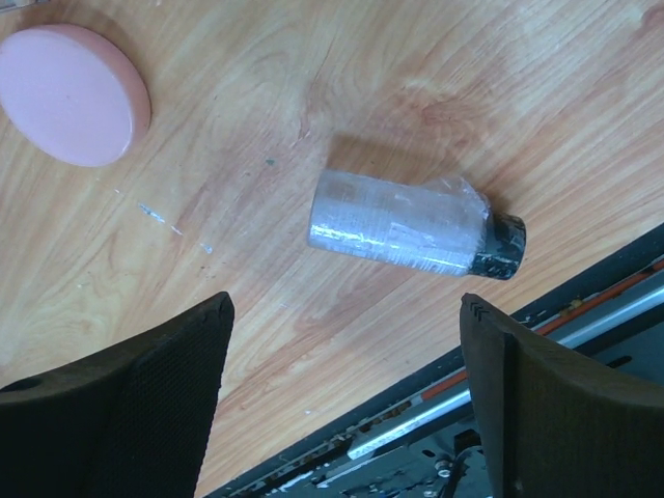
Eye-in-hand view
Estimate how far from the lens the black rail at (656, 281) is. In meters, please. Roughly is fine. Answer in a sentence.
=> The black rail at (656, 281) has a depth from the camera of 0.23 metres.
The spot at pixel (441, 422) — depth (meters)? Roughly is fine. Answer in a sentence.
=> The spot at pixel (441, 422) appears at a camera distance of 0.30 metres.
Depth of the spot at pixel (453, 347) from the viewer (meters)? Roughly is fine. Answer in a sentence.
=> From where the picture was taken, the spot at pixel (453, 347) is about 0.26 metres away.
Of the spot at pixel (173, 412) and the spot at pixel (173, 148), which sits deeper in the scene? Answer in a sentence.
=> Of the pair the spot at pixel (173, 412) and the spot at pixel (173, 148), the one farther out is the spot at pixel (173, 148).
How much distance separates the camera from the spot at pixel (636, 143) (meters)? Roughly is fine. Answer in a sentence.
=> From where the picture was taken, the spot at pixel (636, 143) is about 0.18 metres away.
